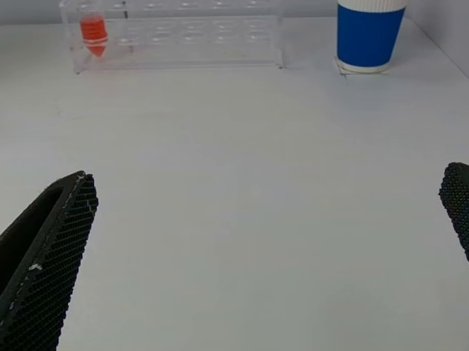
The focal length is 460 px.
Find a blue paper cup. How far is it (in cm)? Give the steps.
Pixel: (369, 6)
Edge pixels: (337, 20), (400, 23)
Apparent span = √((400 - 337)² + (23 - 20)²) = 63 px
Real span ≈ 6.3 cm
Depth = focal length × real span / apparent span = 460 × 6.3 / 63 = 46.0 cm
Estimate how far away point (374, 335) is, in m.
0.247
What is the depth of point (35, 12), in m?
0.659
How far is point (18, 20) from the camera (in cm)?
66.5
